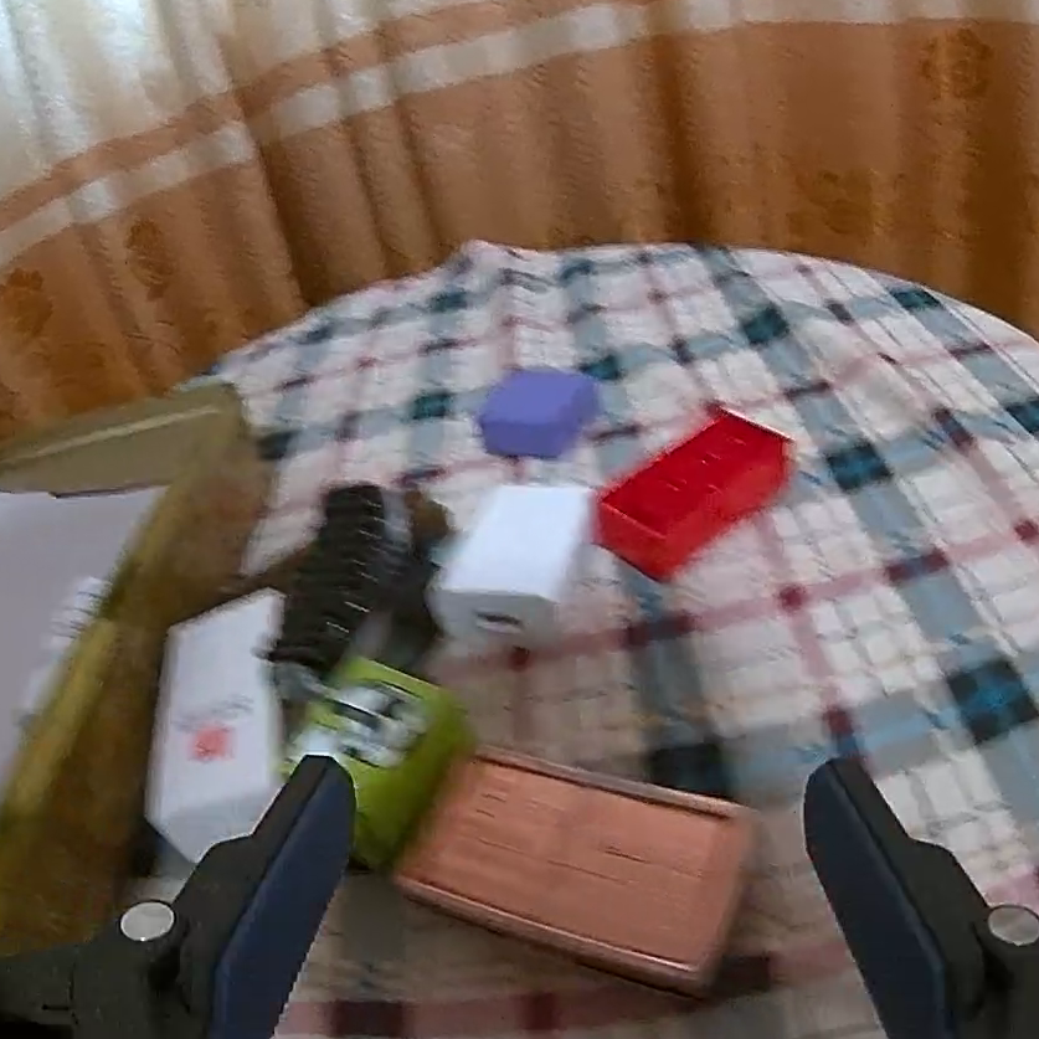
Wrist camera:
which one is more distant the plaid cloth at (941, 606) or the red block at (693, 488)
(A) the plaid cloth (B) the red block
B
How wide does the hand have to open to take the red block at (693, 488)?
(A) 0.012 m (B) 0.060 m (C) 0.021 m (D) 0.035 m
D
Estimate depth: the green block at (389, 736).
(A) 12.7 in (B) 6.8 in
B
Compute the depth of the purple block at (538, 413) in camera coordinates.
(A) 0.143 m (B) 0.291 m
B
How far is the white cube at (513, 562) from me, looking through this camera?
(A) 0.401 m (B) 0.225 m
B
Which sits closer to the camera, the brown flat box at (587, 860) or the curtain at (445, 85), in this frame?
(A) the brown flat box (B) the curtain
A
